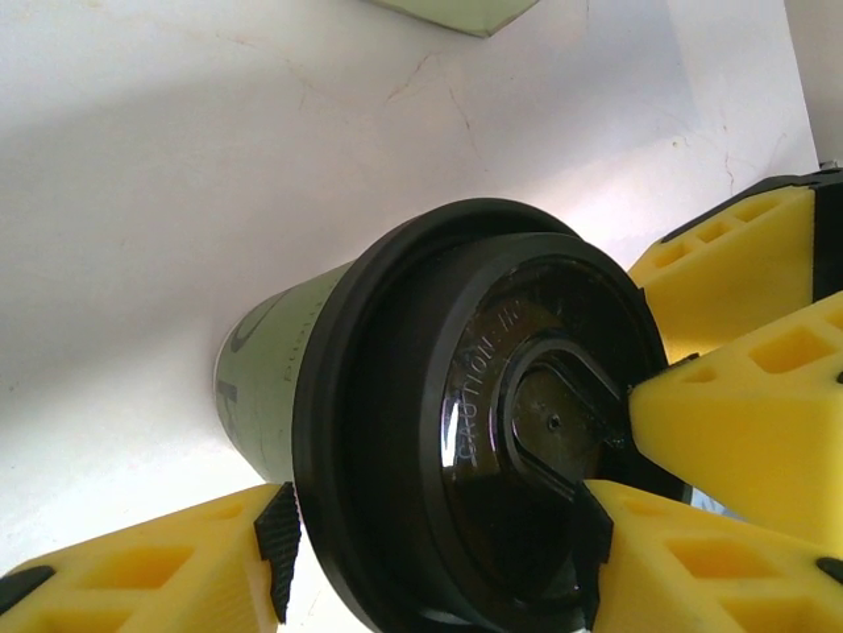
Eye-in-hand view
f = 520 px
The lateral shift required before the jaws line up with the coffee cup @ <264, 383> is four centimetres to the left.
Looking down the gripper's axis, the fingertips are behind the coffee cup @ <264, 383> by three centimetres.
